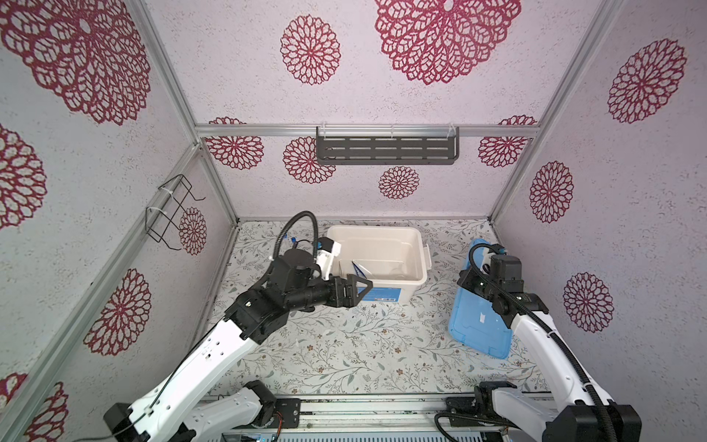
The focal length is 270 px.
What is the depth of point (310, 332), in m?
0.907
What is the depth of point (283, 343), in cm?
88.1
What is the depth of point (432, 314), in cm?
95.0
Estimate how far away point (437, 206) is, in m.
1.255
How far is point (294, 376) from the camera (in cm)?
81.8
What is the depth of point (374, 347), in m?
0.878
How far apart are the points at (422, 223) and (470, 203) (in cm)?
23.3
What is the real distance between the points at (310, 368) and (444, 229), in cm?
78.9
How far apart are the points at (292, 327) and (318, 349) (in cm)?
12.1
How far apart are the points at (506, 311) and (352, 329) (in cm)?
48.9
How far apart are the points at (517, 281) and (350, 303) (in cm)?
38.0
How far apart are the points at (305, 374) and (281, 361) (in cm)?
9.0
